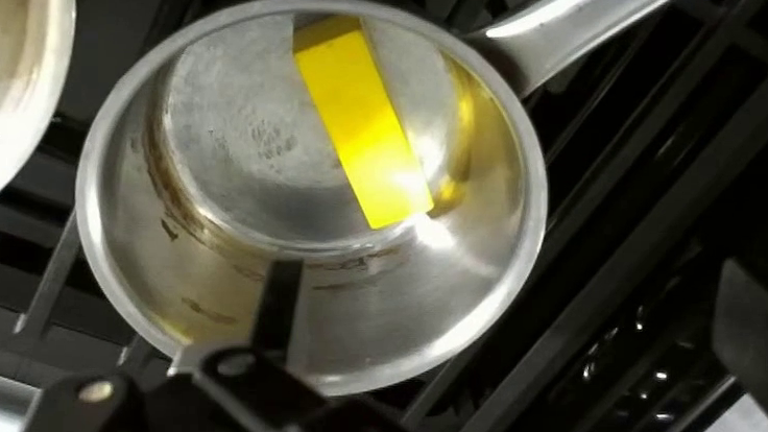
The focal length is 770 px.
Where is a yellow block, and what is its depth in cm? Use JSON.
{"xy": [335, 58], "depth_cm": 27.8}
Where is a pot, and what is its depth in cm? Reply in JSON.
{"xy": [228, 189], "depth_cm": 32.8}
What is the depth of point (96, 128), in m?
0.229
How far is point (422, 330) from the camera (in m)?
0.300
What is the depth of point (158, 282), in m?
0.283
